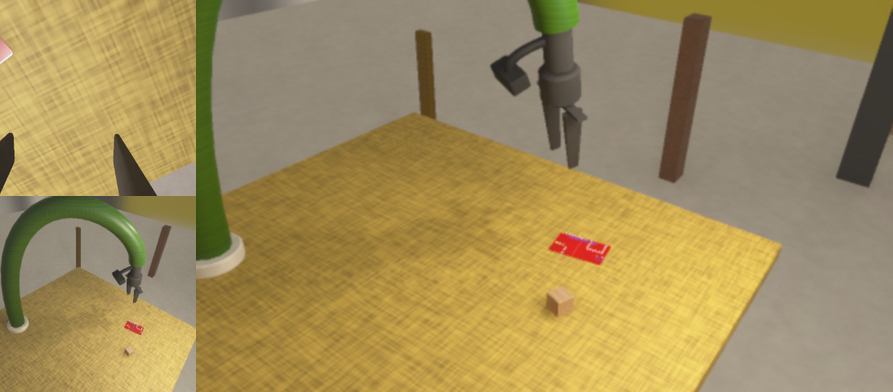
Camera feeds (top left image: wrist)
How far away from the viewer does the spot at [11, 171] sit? about 12 inches
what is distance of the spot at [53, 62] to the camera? about 10 inches
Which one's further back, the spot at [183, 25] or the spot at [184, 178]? the spot at [184, 178]
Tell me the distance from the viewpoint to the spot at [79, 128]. about 12 inches
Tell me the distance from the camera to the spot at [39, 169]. about 12 inches
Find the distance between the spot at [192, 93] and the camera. about 12 inches
